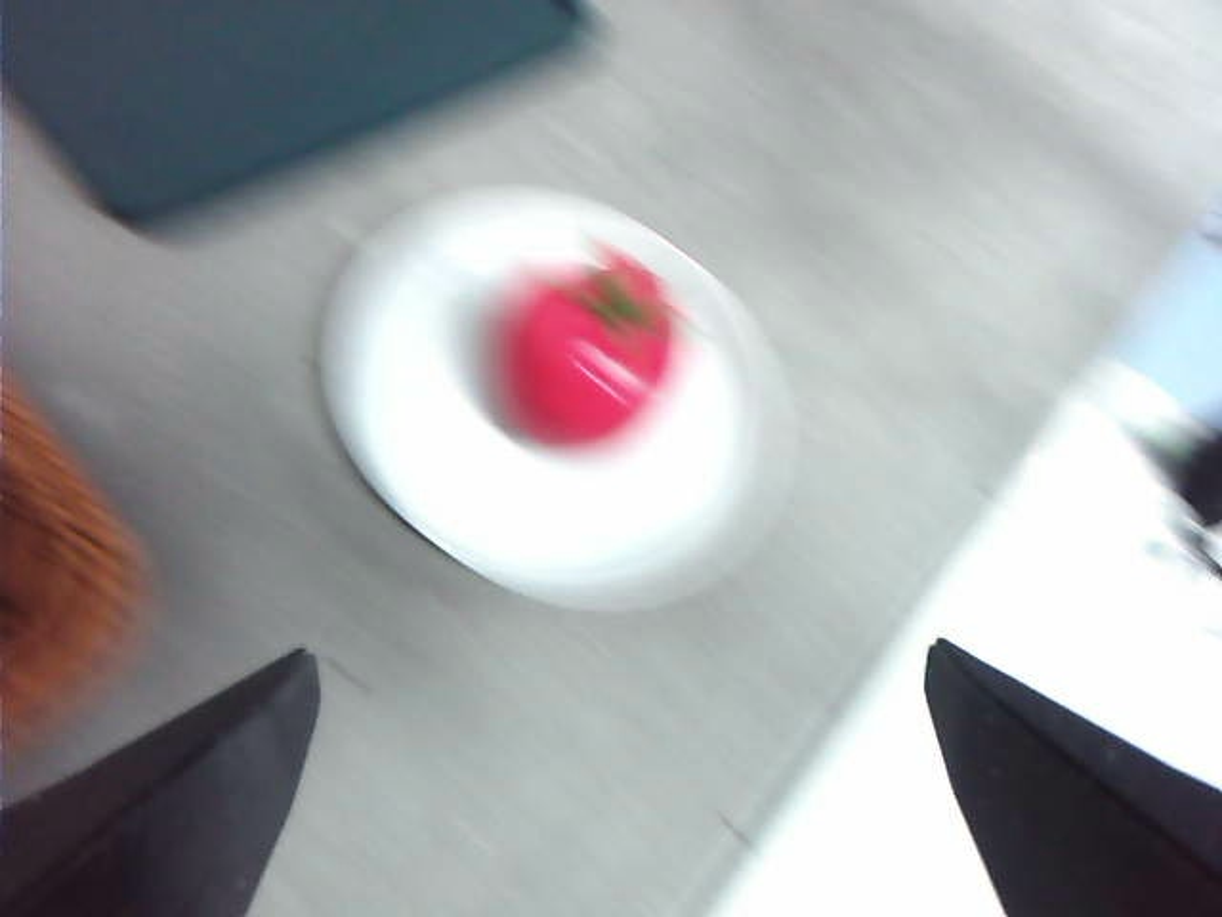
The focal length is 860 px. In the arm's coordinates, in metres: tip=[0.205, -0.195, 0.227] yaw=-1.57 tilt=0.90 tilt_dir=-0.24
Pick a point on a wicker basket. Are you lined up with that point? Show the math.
Wicker basket: pixel (69, 558)
Where the gripper would land, going straight down: (452, 830)
Gap right in the picture ≈ -0.117 m
Gap up in the picture ≈ 0.059 m
Picture right, in the arm's axes = (cos(yaw), sin(yaw)) = (cos(-1.57), sin(-1.57)) = (0.001, -1.000)
Picture up, in the arm's axes = (-sin(yaw), cos(yaw)) = (1.000, 0.001)
Move = gap right × picture right + gap up × picture up = -0.117 × (0.001, -1.000) + 0.059 × (1.000, 0.001) = (0.059, 0.117) m
New position = tip + move = (0.205, -0.195) + (0.059, 0.117) = (0.264, -0.078) m
Distance to move = √(0.059² + 0.117²) = 0.131 m
Lined up (within 0.02 m)? 0.131 ≥ 0.02, so no
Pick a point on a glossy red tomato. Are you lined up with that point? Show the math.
Glossy red tomato: pixel (583, 342)
Where the gripper would land, going straight down: (452, 830)
Gap right in the picture ≈ 0.024 m
Gap up in the picture ≈ 0.159 m
Picture right, in the arm's axes = (cos(yaw), sin(yaw)) = (cos(-1.57), sin(-1.57)) = (0.001, -1.000)
Picture up, in the arm's axes = (-sin(yaw), cos(yaw)) = (1.000, 0.001)
Move = gap right × picture right + gap up × picture up = 0.024 × (0.001, -1.000) + 0.159 × (1.000, 0.001) = (0.159, -0.024) m
New position = tip + move = (0.205, -0.195) + (0.159, -0.024) = (0.364, -0.219) m
Distance to move = √(0.159² + (-0.024)²) = 0.161 m
Lined up (within 0.02 m)? 0.161 ≥ 0.02, so no
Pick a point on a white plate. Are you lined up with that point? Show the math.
White plate: pixel (631, 520)
Where the gripper would land, going straight down: (452, 830)
Gap right in the picture ≈ 0.062 m
Gap up in the picture ≈ 0.121 m
Picture right, in the arm's axes = (cos(yaw), sin(yaw)) = (cos(-1.57), sin(-1.57)) = (0.001, -1.000)
Picture up, in the arm's axes = (-sin(yaw), cos(yaw)) = (1.000, 0.001)
Move = gap right × picture right + gap up × picture up = 0.062 × (0.001, -1.000) + 0.121 × (1.000, 0.001) = (0.121, -0.062) m
New position = tip + move = (0.205, -0.195) + (0.121, -0.062) = (0.326, -0.257) m
Distance to move = √(0.121² + (-0.062)²) = 0.136 m
Lined up (within 0.02 m)? 0.136 ≥ 0.02, so no
